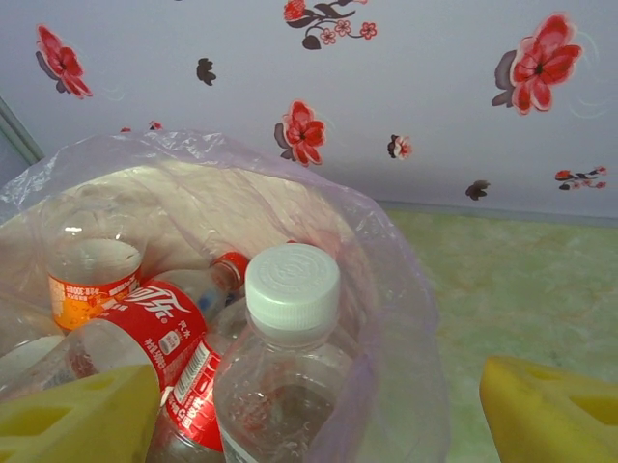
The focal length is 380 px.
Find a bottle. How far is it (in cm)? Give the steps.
Pixel: (280, 376)
Edge pixels: (234, 343), (345, 376)
Span in the image = sqrt((345 - 234)**2 + (376 - 343)**2) = 116 px
True span ~ 4.5 cm
Depth = focal length * true span / span in the image = 380 * 4.5 / 116 = 14.7 cm
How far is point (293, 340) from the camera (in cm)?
12.5
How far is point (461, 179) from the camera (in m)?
0.59
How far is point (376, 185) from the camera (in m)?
0.65
